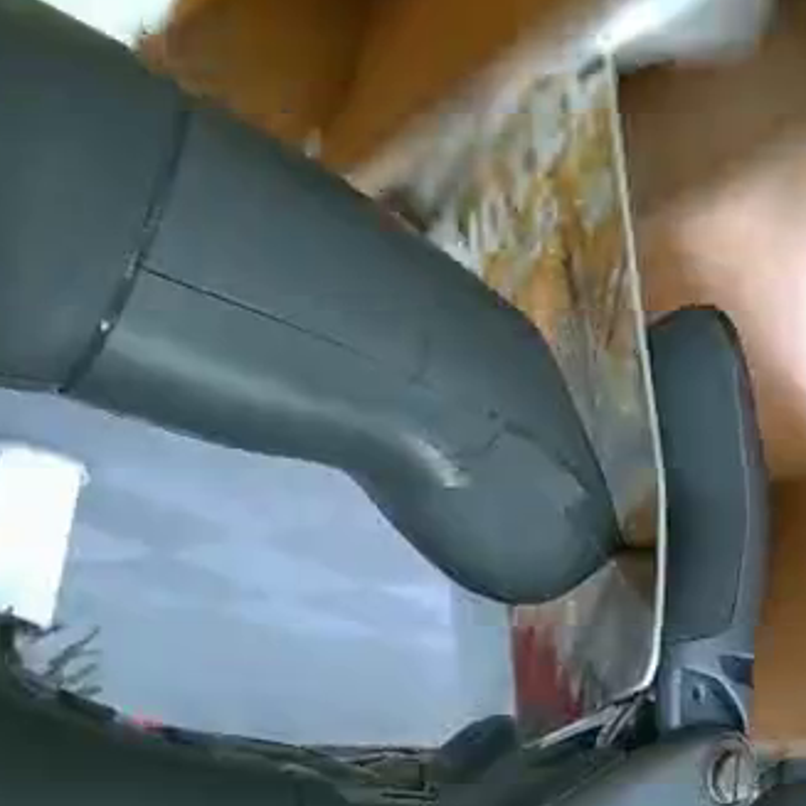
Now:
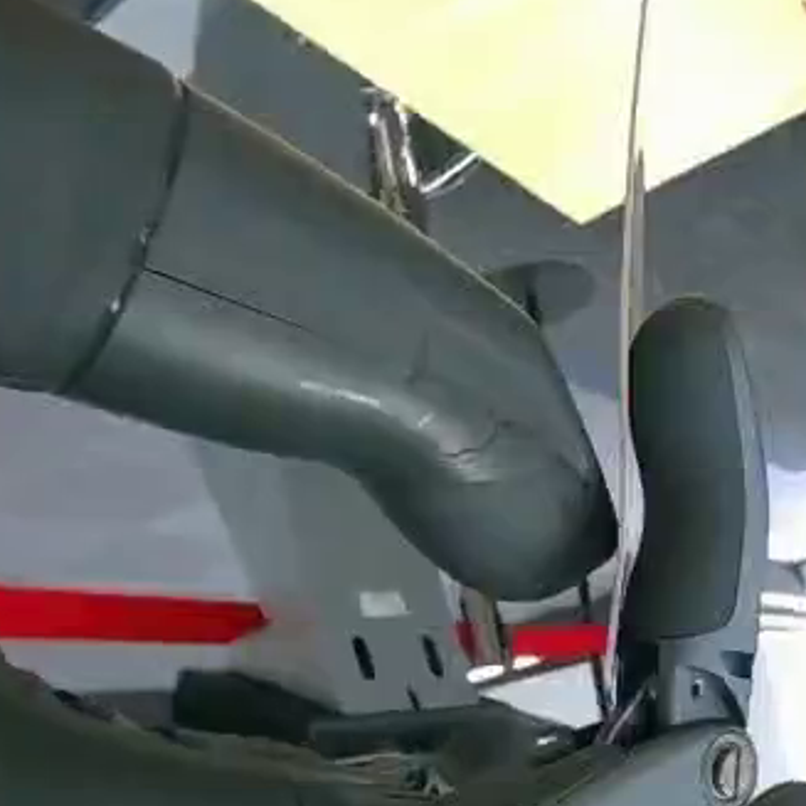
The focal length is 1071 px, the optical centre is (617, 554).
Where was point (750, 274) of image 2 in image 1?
out of view
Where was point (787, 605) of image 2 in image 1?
out of view
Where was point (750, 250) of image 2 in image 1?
out of view
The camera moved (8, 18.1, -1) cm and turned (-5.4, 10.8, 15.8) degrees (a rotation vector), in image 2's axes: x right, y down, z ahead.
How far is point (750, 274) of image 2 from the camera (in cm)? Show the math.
In image 1: out of view, so can't triangulate
Depth: about 258.7 cm
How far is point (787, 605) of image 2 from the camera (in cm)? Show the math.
In image 1: out of view, so can't triangulate
Depth: about 589.9 cm
